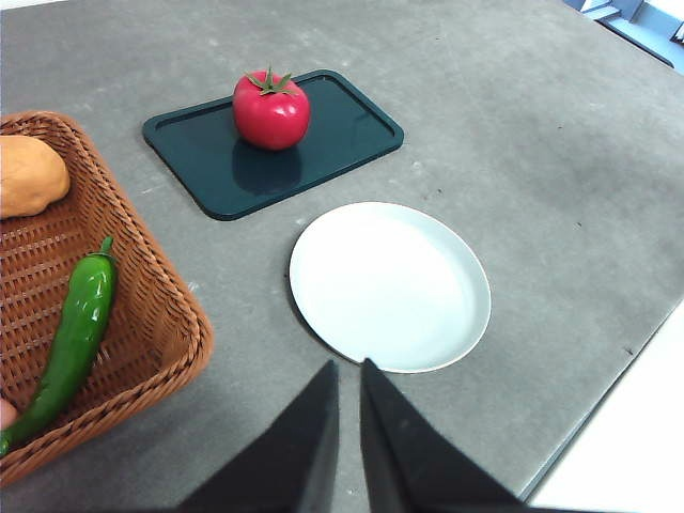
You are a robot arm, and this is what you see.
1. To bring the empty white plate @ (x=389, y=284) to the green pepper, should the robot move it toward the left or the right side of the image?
left
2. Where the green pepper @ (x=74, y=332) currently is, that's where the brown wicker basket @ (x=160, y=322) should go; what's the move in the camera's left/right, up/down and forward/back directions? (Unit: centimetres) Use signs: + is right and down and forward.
-5.2, 0.5, -1.9
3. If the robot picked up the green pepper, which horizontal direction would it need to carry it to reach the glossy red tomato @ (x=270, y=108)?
right
